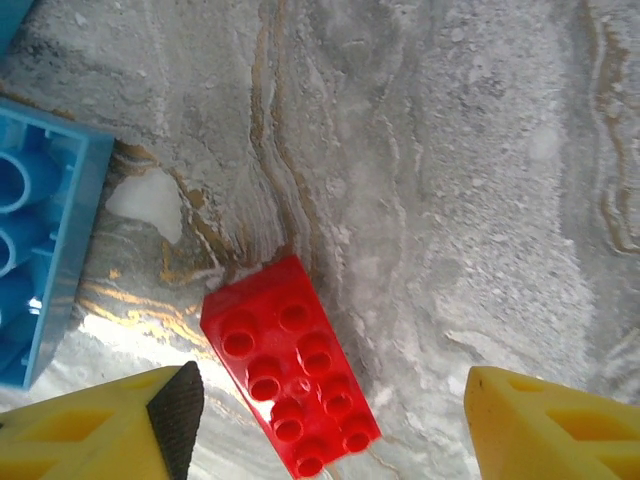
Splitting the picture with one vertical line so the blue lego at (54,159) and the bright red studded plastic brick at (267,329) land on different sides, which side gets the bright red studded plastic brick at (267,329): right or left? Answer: right
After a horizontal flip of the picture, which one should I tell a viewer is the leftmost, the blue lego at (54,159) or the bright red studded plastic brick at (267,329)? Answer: the bright red studded plastic brick
